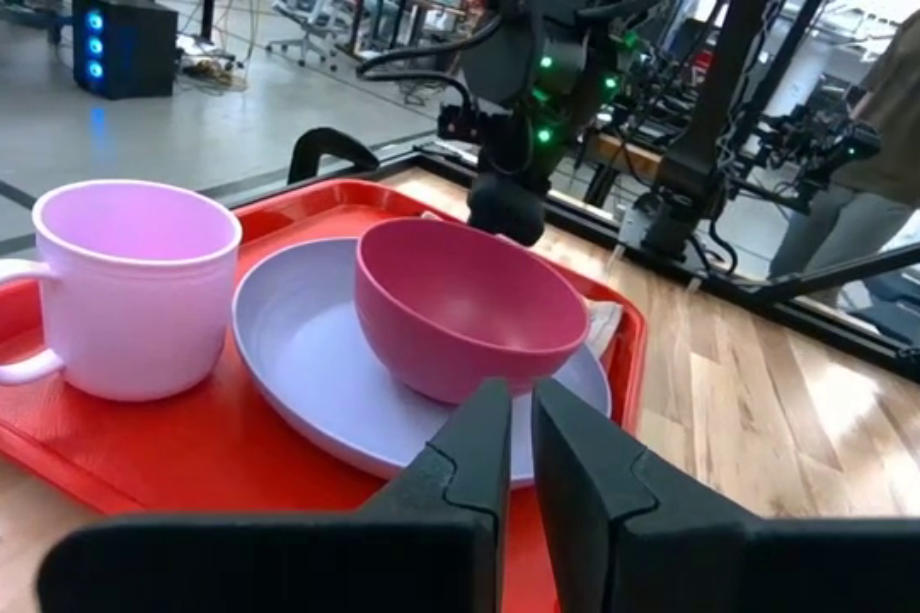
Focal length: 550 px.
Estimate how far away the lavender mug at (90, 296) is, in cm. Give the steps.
True size ≈ 10.6 cm
Edges: (78, 387), (107, 180)
Size in the image = √((107 − 78)² + (387 − 180)²) = 209 px
Distance from the camera = focal length × true size / size in the image = 550 × 10.6 / 209 = 27.9 cm
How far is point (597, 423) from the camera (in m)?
0.08
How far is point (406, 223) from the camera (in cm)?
38.4
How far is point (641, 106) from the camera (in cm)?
179.0
